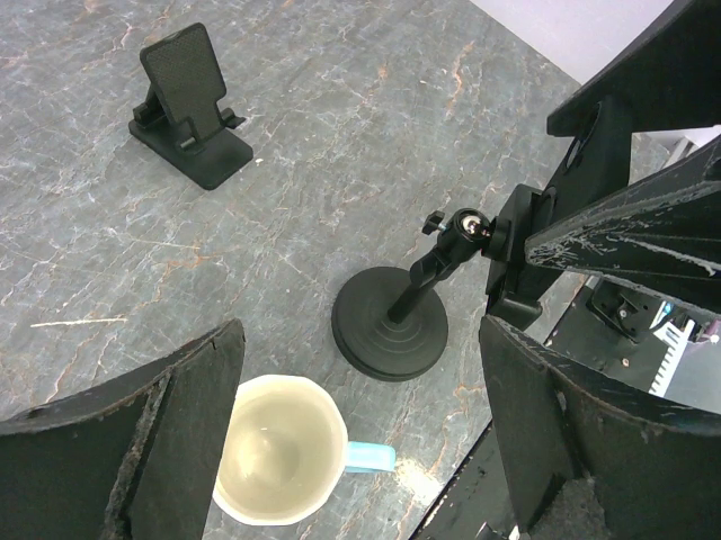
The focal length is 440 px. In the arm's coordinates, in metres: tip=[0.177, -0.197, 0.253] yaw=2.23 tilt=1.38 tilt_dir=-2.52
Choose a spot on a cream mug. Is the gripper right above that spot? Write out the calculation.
Cream mug: at (294, 416)
Going straight down, the gripper lands at: (316, 409)
Offset right in the picture ≈ -0.012 m
Offset up in the picture ≈ 0.001 m
Picture right, in the arm's axes = (cos(yaw), sin(yaw)) = (cos(2.23), sin(2.23)) = (-0.612, 0.790)
Picture up, in the arm's axes = (-sin(yaw), cos(yaw)) = (-0.790, -0.612)
Move = offset right × picture right + offset up × picture up = -0.012 × (-0.612, 0.790) + 0.001 × (-0.790, -0.612) = (0.007, -0.010) m
New position = tip + move = (0.177, -0.197) + (0.007, -0.010) = (0.184, -0.207) m
Length of the move = √(0.007² + (-0.010)²) = 0.012 m
Lined up (within 0.02 m)? 0.012 < 0.02, so yes
